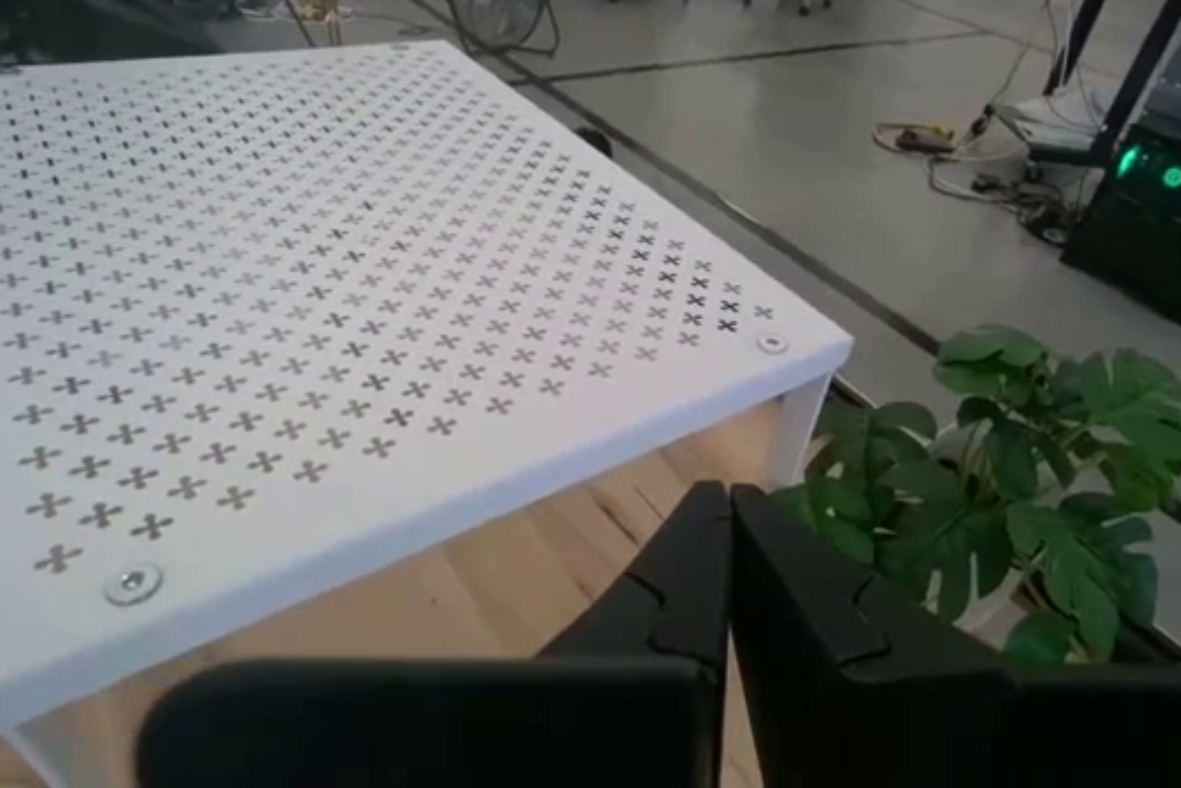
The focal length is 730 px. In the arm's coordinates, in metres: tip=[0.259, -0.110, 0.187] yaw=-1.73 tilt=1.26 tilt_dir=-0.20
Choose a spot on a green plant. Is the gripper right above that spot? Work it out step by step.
Green plant: pixel (955, 506)
Where the gripper would land: (692, 668)
Error right in the picture ≈ 0.113 m
Error up in the picture ≈ 0.113 m
Picture right, in the arm's axes = (cos(yaw), sin(yaw)) = (cos(-1.73), sin(-1.73)) = (-0.159, -0.987)
Picture up, in the arm's axes = (-sin(yaw), cos(yaw)) = (0.987, -0.159)
Move = error right × picture right + error up × picture up = 0.113 × (-0.159, -0.987) + 0.113 × (0.987, -0.159) = (0.094, -0.129) m
New position = tip + move = (0.259, -0.110) + (0.094, -0.129) = (0.353, -0.239) m
Length of the move = √(0.094² + (-0.129)²) = 0.160 m
Lined up (within 0.02 m)? 0.160 ≥ 0.02, so no
